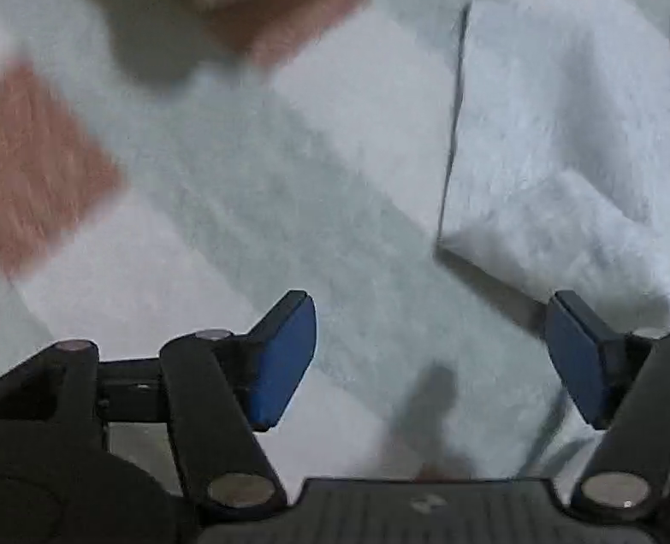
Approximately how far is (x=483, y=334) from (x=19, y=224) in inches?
6.21

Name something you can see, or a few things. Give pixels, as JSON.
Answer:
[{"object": "white garment", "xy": [588, 175]}]

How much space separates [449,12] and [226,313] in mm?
162

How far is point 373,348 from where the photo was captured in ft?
0.681

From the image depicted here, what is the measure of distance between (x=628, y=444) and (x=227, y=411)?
0.167 feet

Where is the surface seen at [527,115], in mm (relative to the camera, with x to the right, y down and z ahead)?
(80, -65, 254)

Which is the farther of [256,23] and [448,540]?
[256,23]

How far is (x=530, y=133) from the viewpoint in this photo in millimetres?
252

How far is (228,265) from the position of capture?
7.96 inches

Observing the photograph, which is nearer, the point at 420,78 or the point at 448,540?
the point at 448,540

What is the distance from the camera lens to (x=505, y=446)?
0.209 m

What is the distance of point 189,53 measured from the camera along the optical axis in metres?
0.218

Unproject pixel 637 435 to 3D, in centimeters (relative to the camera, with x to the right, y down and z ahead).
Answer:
(3.6, 2.1, 7.1)

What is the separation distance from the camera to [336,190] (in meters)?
0.220

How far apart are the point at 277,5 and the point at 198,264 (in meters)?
0.108

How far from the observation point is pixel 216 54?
0.221 metres

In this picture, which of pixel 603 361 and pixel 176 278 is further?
pixel 176 278

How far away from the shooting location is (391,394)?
0.672ft
